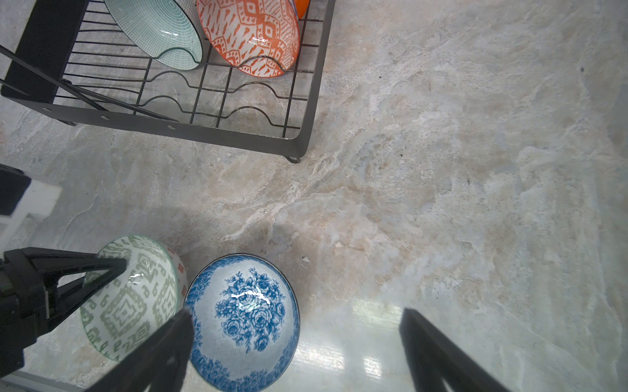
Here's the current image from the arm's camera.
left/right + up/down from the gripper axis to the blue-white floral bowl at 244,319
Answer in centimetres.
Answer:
5.8 cm to the left and 14.5 cm down
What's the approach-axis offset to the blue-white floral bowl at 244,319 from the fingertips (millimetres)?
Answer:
105 mm
